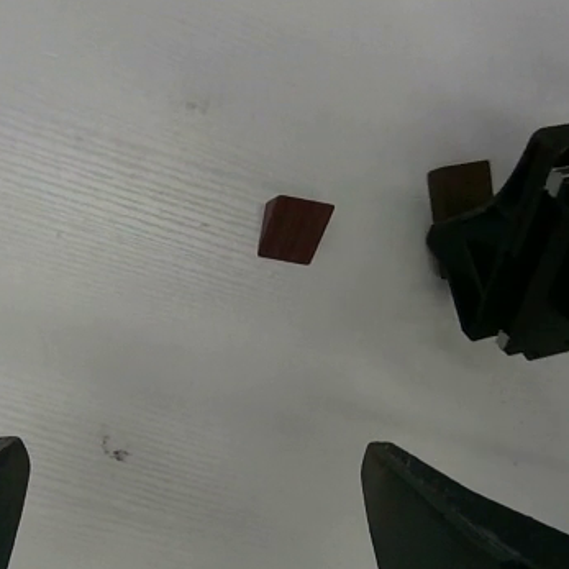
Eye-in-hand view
Which side of the dark brown block at [459, 189], left or right from the camera's view, is farther from the small reddish-brown wood block at [295, 222] for a hand to reach in? right
If a sideways scanning beam hits the small reddish-brown wood block at [295, 222] after the dark brown block at [459, 189], is it travelling toward the left or right? left
